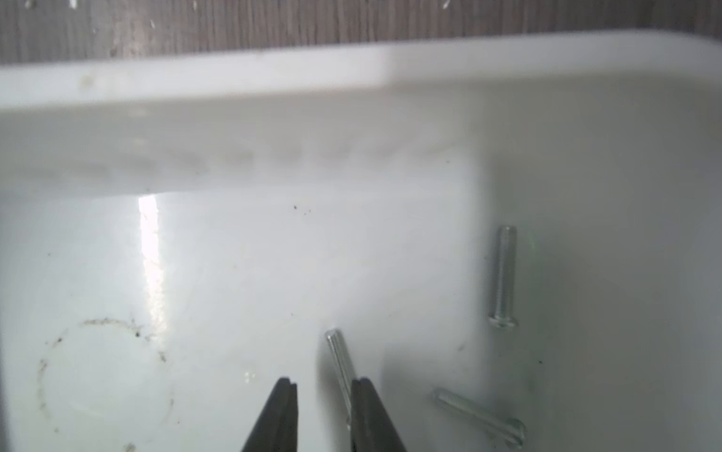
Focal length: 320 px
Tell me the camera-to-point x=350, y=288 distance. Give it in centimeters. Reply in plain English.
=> Point x=350, y=288 has a depth from the camera of 11.3 centimetres.
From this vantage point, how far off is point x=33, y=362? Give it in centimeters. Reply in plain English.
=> Point x=33, y=362 has a depth from the camera of 10.1 centimetres.
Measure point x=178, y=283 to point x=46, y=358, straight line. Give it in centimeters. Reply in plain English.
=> Measured in 3D, the distance from point x=178, y=283 to point x=46, y=358 is 5.2 centimetres.
